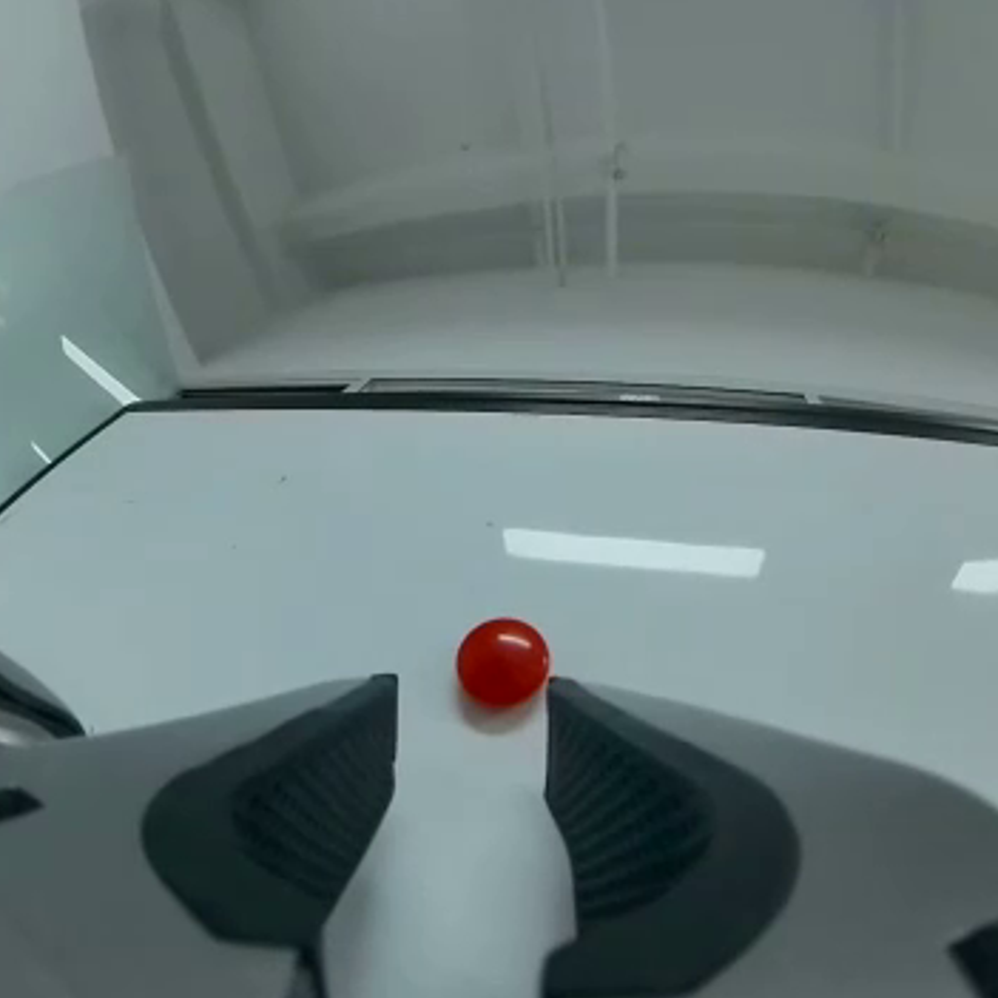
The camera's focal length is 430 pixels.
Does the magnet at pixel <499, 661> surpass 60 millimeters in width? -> no
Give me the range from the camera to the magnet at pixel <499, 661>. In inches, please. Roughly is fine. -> 5 inches
